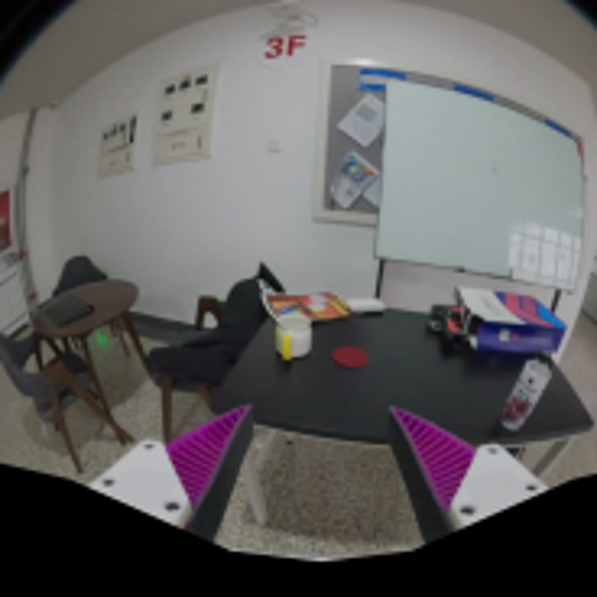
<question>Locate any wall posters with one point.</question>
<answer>(183, 118)</answer>
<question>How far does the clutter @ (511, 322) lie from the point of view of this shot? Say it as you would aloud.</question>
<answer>six hundred eighty-five millimetres</answer>
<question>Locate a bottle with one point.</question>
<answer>(523, 397)</answer>
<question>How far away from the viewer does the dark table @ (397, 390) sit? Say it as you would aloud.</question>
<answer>five hundred ninety-four millimetres</answer>
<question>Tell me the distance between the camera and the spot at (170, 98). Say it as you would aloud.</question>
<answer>one thousand five hundred twenty-six millimetres</answer>
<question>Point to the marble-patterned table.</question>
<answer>not in the image</answer>
